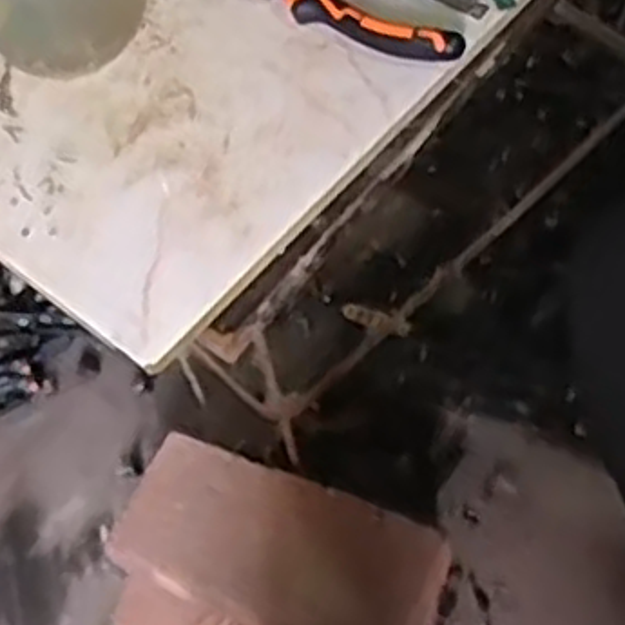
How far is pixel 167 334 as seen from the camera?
18.24 inches

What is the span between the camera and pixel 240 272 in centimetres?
48.0

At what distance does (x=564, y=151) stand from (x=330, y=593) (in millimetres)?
472

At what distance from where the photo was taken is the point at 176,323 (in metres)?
0.466

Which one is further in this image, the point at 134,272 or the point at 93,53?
the point at 93,53

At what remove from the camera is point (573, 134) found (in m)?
1.011

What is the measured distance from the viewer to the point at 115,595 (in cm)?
85.4

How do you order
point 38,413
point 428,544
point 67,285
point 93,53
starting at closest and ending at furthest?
1. point 67,285
2. point 93,53
3. point 428,544
4. point 38,413

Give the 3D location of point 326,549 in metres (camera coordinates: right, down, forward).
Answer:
(0.010, 0.158, 0.759)

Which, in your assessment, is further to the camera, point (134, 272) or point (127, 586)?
point (127, 586)

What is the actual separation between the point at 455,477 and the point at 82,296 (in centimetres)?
47.2

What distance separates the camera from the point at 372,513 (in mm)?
778

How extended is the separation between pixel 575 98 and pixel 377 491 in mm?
407

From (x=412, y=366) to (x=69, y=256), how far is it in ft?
1.559

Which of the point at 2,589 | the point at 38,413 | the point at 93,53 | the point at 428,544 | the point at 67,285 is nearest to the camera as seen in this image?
the point at 67,285

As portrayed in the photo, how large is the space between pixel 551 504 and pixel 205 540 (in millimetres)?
265

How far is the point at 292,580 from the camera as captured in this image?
74.9 centimetres

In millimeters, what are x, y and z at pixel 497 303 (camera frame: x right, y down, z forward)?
(154, -7, 924)

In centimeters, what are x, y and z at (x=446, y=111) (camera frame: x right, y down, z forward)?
(6.5, -9.7, 53.3)

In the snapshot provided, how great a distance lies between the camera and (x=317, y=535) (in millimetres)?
769

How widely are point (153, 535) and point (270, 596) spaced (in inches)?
3.79

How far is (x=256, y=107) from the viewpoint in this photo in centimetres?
52.4
